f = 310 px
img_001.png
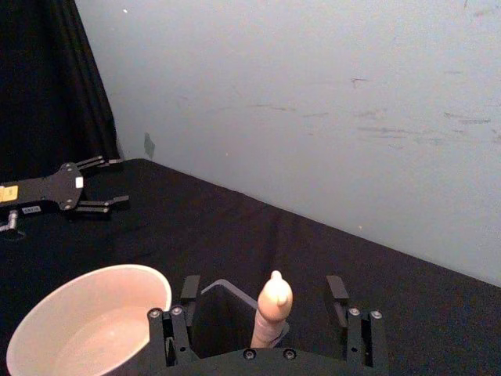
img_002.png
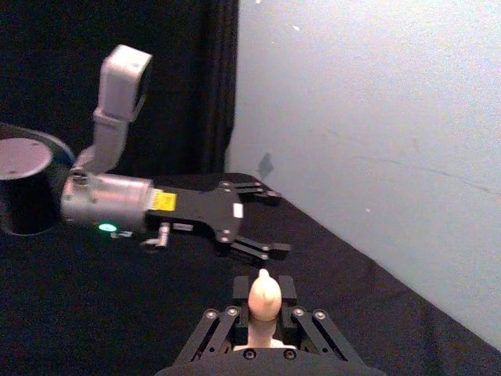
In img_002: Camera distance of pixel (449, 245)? about 0.415 m
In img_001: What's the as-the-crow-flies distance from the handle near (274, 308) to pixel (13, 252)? about 0.556 m
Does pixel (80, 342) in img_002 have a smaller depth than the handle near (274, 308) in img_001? no
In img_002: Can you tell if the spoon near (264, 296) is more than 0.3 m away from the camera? no
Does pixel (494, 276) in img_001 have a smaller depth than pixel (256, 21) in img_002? yes
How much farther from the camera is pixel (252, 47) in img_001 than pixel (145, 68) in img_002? 0.251 m
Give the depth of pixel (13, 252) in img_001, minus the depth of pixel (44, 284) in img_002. 0.135 m
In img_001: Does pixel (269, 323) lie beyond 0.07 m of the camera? yes
